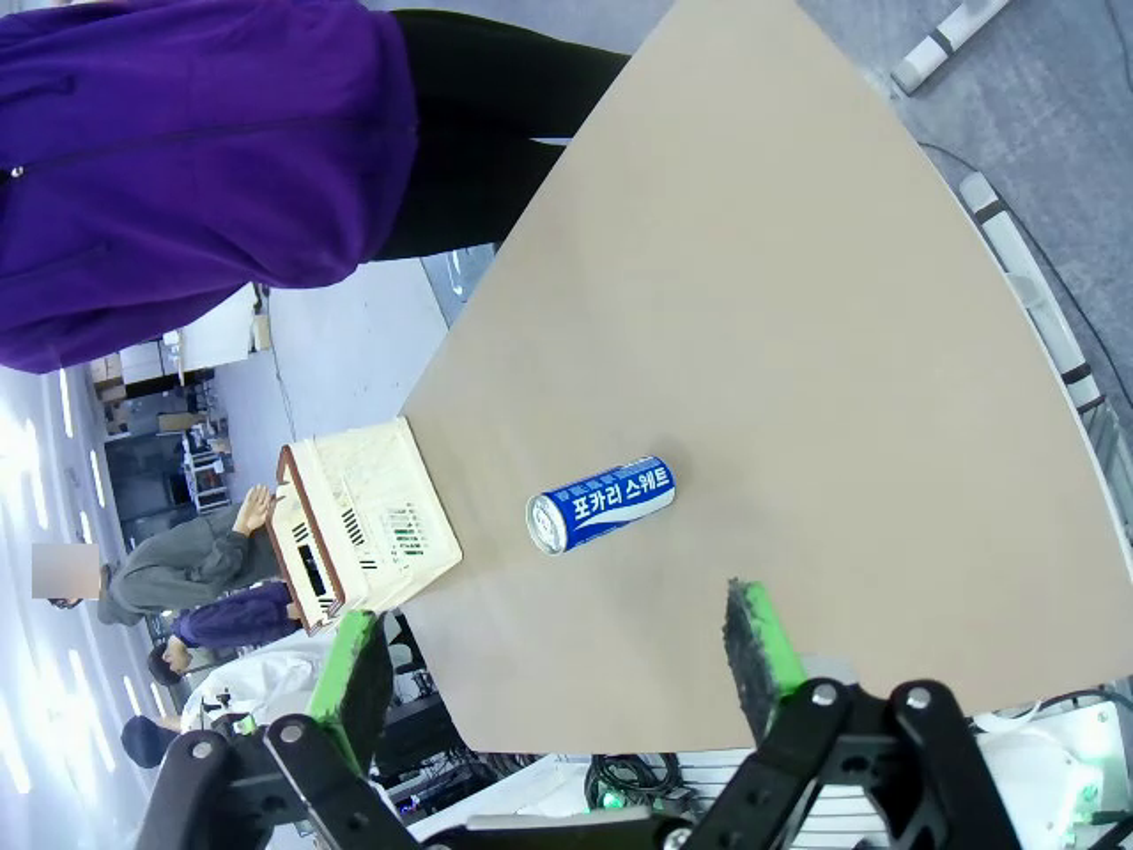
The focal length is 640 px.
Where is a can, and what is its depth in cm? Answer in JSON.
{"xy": [602, 505], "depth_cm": 52.1}
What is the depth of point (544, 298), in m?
0.667
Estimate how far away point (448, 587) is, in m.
1.040
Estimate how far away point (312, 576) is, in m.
1.166
